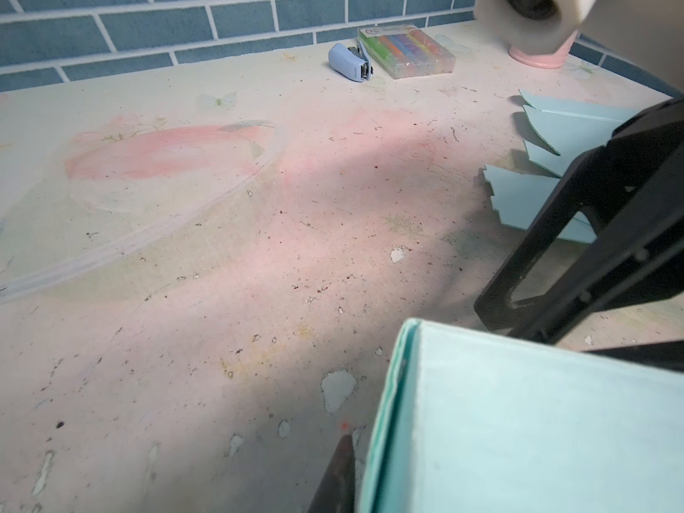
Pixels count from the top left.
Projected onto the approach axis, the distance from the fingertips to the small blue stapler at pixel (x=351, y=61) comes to 0.394 m.
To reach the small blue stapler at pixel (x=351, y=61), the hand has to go left.
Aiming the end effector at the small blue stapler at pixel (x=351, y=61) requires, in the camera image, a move up.
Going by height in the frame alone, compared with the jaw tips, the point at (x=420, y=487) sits lower.
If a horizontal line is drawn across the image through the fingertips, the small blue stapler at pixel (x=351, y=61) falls above it.
